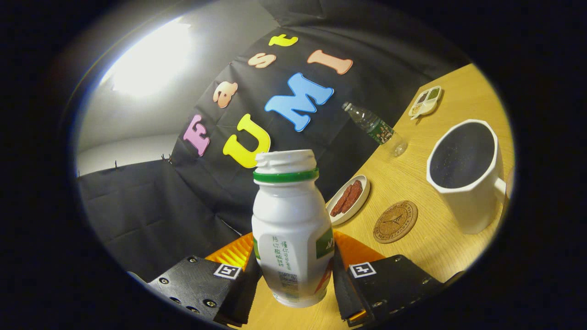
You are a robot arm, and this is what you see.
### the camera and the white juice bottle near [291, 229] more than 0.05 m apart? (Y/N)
Y

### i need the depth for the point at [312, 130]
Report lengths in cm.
Close to 70.3 cm.

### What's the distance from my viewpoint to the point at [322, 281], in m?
About 0.087 m.

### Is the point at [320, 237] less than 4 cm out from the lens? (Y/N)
N

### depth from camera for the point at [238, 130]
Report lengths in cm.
77.9 cm.

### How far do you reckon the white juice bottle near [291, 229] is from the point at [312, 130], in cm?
About 68.2 cm, straight-line.

